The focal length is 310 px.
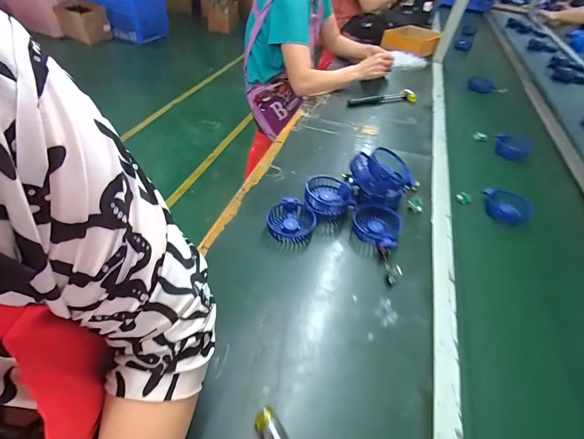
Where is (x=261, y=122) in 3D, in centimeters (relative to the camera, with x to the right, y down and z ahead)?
(-11.2, -35.9, 116.6)

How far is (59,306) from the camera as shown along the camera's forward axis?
206 mm

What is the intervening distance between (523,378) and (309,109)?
844 mm

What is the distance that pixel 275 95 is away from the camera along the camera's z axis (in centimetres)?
109.5

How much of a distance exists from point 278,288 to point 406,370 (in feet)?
0.706

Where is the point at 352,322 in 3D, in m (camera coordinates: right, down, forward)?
(0.089, 0.152, 0.468)

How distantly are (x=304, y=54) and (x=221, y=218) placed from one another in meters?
0.622

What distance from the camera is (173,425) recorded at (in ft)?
0.932

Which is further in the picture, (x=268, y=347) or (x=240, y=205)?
(x=240, y=205)

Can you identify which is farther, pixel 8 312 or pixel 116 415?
pixel 116 415

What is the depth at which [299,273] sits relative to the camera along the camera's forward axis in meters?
0.536

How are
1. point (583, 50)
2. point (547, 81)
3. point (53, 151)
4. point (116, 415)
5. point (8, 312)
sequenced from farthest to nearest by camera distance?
point (583, 50) > point (547, 81) > point (116, 415) > point (8, 312) > point (53, 151)

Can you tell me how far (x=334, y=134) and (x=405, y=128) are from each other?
22.6 centimetres

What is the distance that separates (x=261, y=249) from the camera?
56.6 centimetres

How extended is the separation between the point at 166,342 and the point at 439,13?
2.700 meters

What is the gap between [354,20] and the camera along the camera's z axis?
1.447 metres

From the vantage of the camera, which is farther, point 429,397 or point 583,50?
point 583,50

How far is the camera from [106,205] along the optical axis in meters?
0.194

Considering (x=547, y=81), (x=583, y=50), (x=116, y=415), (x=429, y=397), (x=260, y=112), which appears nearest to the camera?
(x=116, y=415)

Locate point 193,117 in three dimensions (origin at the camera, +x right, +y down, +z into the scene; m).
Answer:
(-0.661, -0.683, 2.109)

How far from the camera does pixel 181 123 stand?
2128 millimetres

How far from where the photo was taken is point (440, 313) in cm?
49.6

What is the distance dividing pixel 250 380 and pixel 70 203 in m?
0.326
